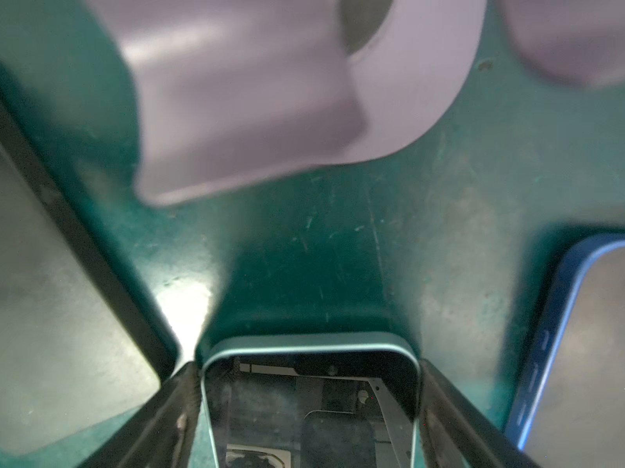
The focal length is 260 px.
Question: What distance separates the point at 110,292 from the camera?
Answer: Approx. 8.4 cm

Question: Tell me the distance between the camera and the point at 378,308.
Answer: Approx. 9.2 cm

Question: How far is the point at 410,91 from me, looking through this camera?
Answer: Approx. 7.3 cm

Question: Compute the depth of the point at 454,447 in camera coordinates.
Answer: Approx. 7.0 cm

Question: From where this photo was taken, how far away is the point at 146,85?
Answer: Approx. 7.2 cm

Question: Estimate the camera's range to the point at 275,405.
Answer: Approx. 9.0 cm

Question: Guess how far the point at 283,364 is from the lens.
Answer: Approx. 8.8 cm

